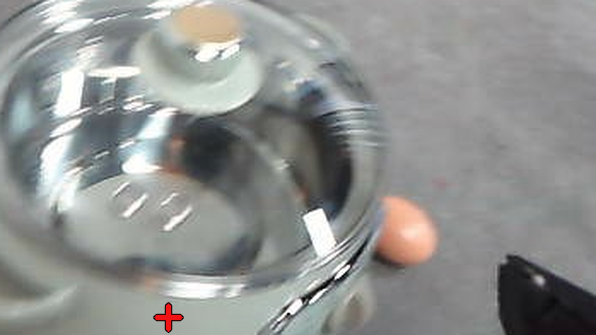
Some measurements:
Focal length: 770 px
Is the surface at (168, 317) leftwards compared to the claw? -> Yes.
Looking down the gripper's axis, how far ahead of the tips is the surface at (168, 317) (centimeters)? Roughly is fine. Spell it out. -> Nineteen centimetres.
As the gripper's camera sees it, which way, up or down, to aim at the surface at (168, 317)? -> Down.
